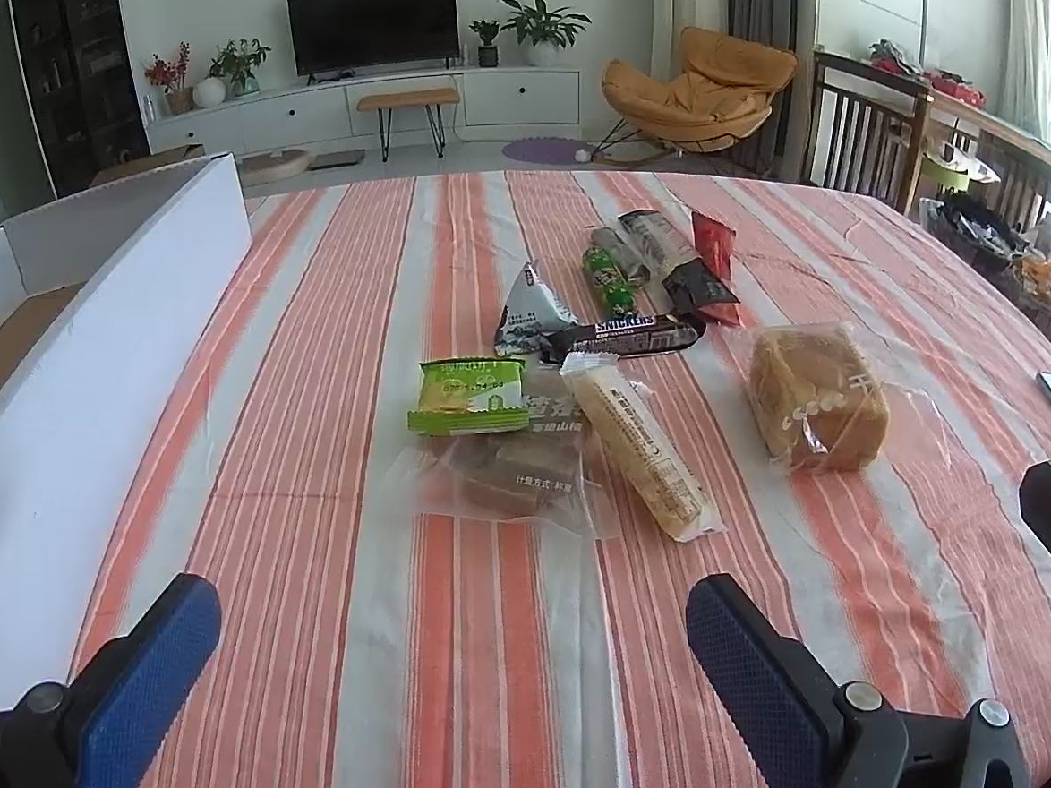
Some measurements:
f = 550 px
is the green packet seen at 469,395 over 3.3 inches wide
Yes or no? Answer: No.
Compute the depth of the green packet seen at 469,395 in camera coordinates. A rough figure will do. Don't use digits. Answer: Eleven inches.
